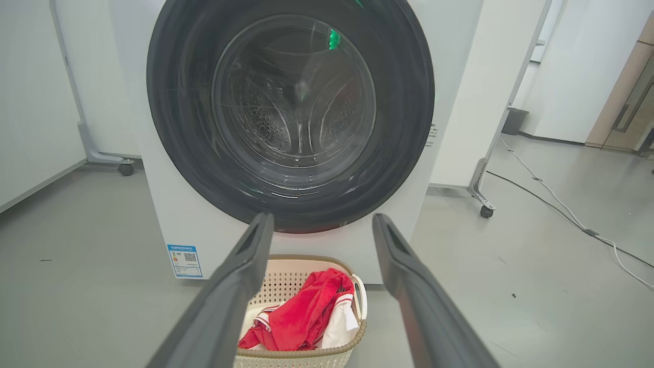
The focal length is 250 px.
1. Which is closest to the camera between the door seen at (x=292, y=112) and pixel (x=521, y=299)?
The door seen at (x=292, y=112) is closer to the camera.
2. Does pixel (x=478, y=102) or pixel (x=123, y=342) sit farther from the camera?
Pixel (x=478, y=102), by depth.
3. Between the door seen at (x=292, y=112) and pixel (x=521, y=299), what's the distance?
Looks like 792 millimeters.
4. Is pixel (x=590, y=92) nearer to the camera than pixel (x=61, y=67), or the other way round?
Pixel (x=61, y=67) sits closer.
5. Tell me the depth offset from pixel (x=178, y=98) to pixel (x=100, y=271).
It's 224 millimeters farther away.
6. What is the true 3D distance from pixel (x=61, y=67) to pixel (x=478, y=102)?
My estimate is 1534 millimeters.
